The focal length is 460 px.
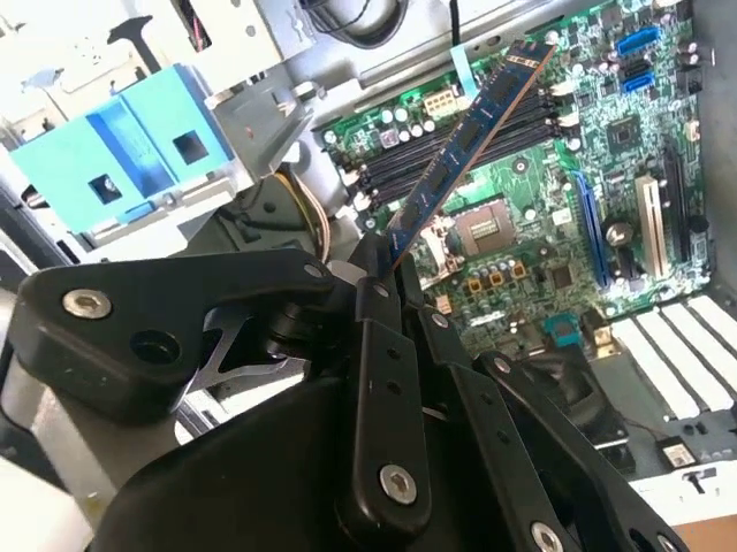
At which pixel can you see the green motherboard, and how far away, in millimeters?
[542,247], 364 millimeters

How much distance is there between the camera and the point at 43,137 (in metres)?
0.177

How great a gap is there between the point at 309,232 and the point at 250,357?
26.0 cm

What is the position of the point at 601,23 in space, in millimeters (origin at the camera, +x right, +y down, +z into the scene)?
(147, -159, 284)

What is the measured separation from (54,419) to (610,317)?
41.9cm

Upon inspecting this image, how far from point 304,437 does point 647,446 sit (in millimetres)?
294

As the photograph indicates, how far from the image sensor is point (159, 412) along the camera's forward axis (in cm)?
6.7

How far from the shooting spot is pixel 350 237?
1.231 feet

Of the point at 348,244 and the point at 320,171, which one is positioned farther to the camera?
the point at 348,244

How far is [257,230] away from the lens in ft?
1.232

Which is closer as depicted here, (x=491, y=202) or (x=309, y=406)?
(x=309, y=406)

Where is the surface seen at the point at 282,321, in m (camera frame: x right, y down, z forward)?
(-0.020, 0.011, 0.106)

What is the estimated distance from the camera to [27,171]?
0.184m

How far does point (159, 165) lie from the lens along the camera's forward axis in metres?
0.187

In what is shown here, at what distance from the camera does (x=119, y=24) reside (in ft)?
0.522

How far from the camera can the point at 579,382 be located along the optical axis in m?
0.318

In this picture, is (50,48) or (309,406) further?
(50,48)

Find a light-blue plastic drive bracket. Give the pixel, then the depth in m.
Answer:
(128, 145), 0.183 m

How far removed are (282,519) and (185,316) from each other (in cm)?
3.7
